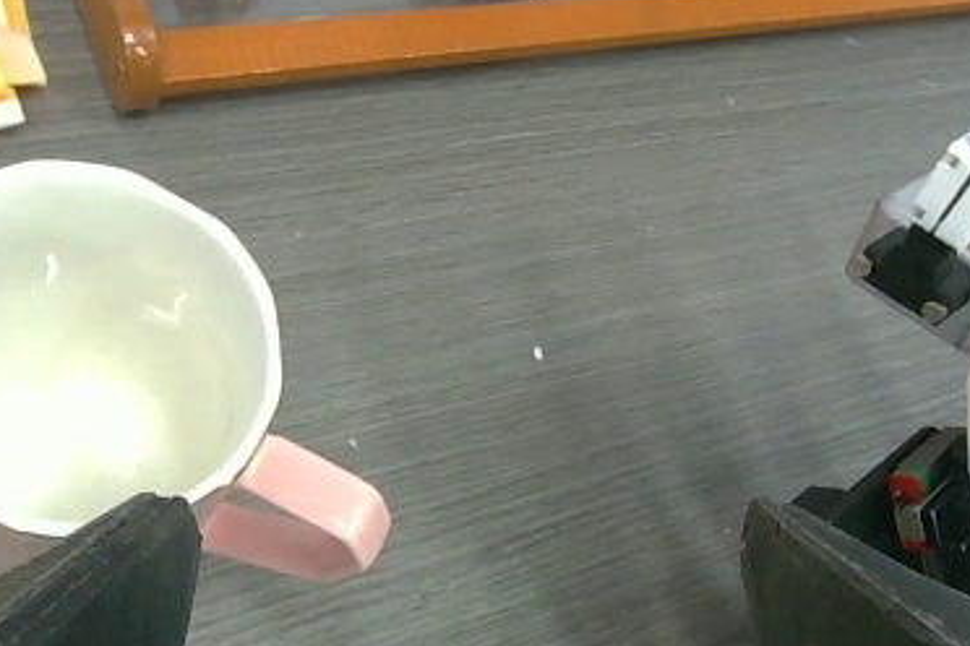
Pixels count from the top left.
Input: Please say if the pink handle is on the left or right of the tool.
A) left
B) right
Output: A
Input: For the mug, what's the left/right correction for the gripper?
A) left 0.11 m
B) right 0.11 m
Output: A
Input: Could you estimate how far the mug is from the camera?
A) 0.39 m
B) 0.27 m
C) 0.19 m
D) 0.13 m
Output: B
